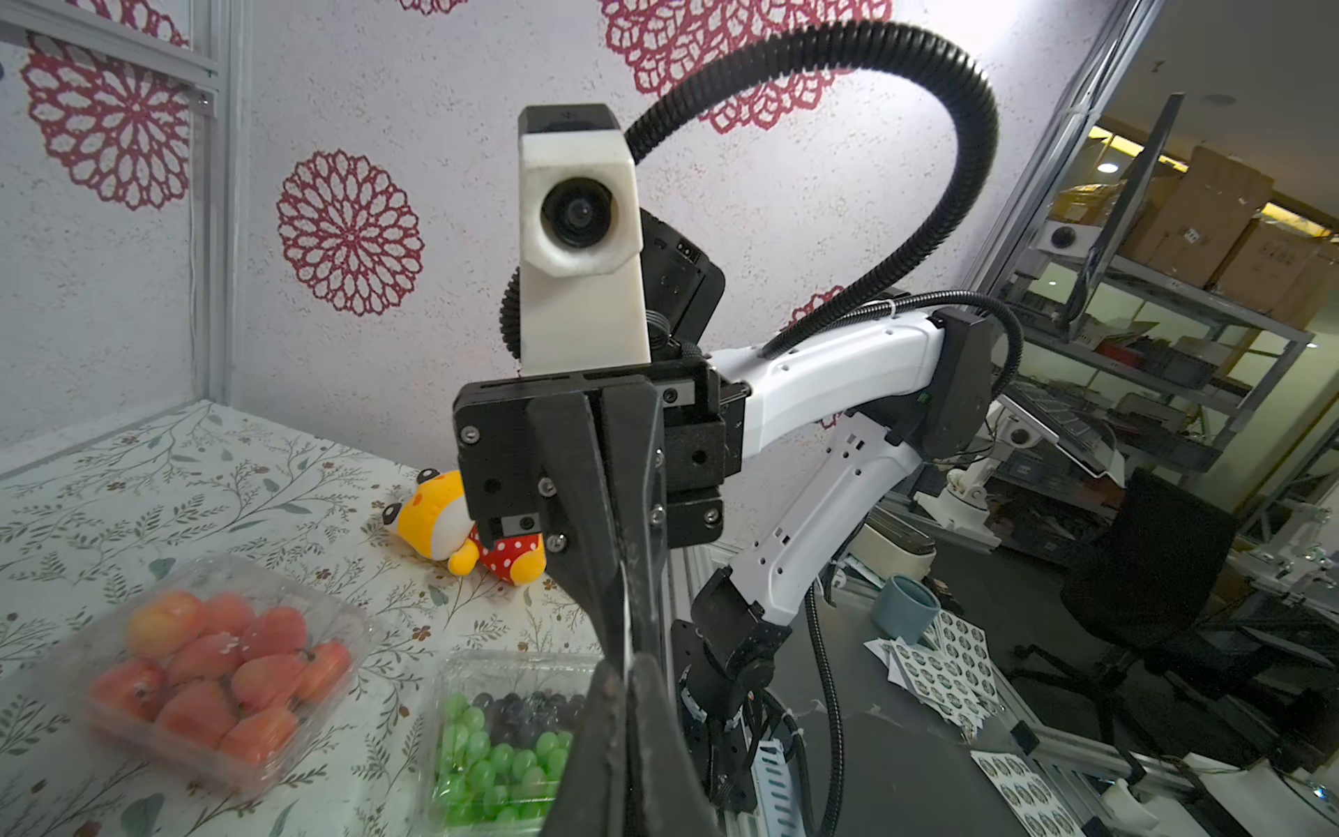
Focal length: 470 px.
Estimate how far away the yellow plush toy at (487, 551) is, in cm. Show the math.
Real size ≈ 16.5 cm
Endpoints: (414, 493), (528, 583)
Apparent size = √((528 − 414)² + (583 − 493)²) = 145 px
Distance from the camera = focal length × real size / apparent size = 470 × 16.5 / 145 = 53.5 cm
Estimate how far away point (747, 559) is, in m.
0.42
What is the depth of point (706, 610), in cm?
45.6
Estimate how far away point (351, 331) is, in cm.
69.7
